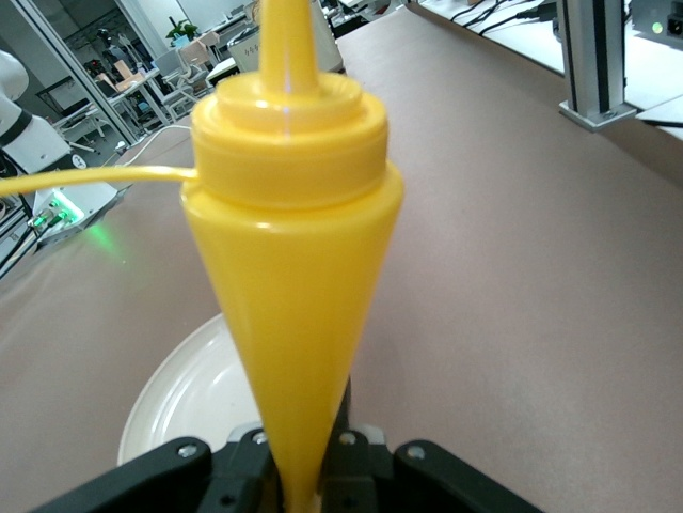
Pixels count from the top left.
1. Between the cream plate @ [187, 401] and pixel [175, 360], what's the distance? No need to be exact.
5 cm
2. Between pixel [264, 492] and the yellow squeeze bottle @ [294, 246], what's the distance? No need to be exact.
6 cm
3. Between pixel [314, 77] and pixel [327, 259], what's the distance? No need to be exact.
3 cm
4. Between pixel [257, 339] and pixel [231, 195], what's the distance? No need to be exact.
3 cm
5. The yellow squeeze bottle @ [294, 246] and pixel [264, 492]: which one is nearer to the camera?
The yellow squeeze bottle @ [294, 246]
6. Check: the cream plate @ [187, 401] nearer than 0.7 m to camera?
Yep
